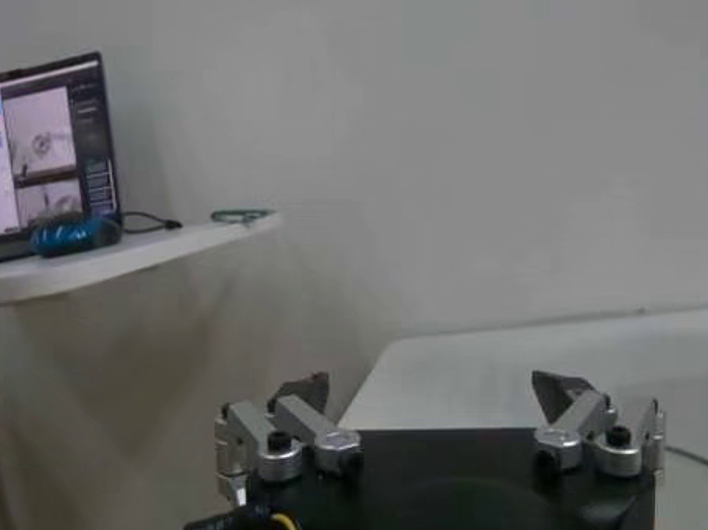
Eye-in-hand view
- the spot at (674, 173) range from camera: 602 mm
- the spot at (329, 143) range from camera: 738 mm
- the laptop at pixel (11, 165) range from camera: 803 mm
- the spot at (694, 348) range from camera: 511 mm
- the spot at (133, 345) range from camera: 915 mm
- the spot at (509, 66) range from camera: 640 mm
